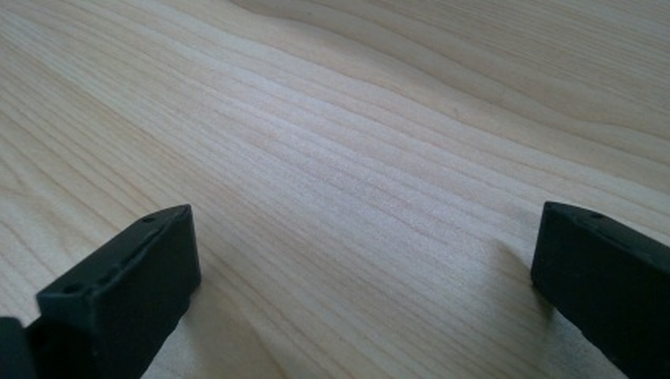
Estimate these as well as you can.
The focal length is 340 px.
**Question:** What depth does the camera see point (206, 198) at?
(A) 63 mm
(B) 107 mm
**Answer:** (B) 107 mm

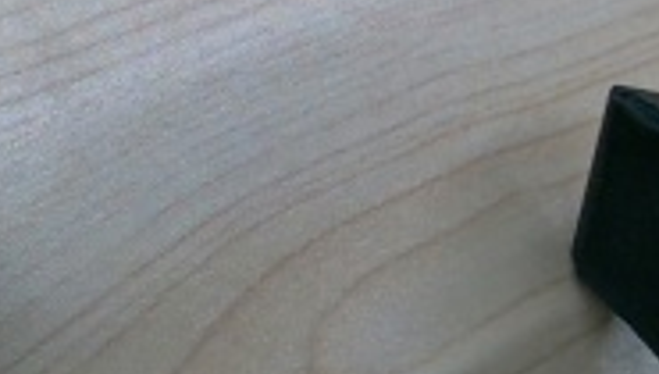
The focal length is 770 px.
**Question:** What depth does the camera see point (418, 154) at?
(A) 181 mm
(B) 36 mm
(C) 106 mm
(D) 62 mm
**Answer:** (C) 106 mm

